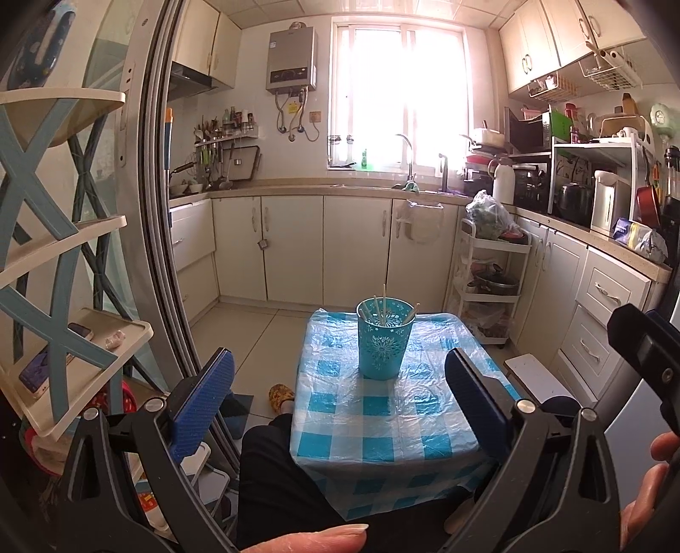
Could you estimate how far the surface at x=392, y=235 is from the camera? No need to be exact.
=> Looking through the camera, the surface at x=392, y=235 is about 139 cm away.
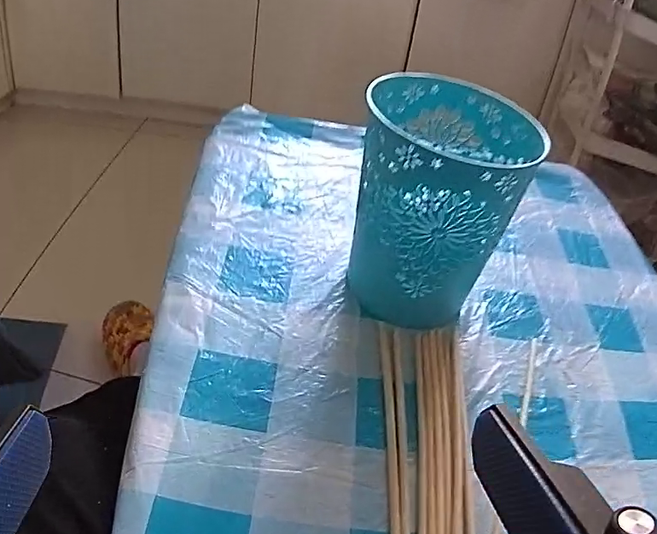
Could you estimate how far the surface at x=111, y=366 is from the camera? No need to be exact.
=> Looking through the camera, the surface at x=111, y=366 is about 80 cm away.
